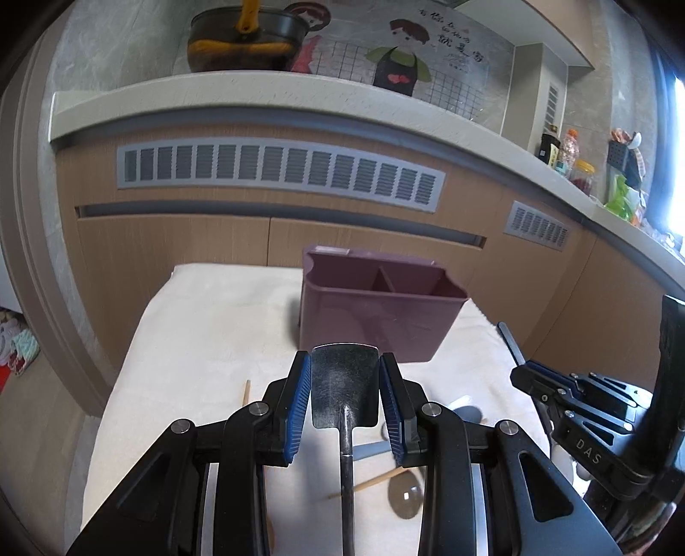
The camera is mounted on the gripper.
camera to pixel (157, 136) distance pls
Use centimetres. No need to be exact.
roughly 29 centimetres

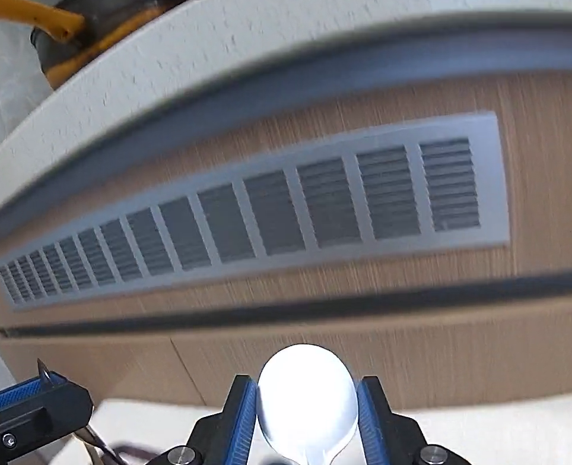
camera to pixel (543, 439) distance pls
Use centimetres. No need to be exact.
roughly 17 centimetres

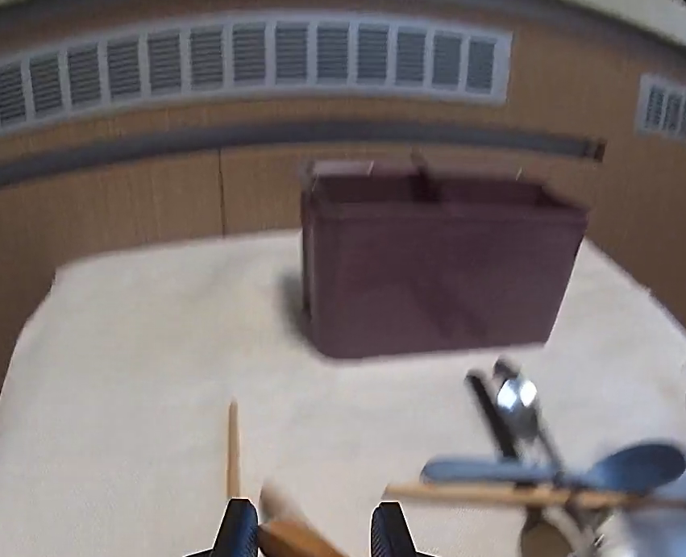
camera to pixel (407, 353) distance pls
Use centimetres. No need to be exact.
roughly 32 centimetres

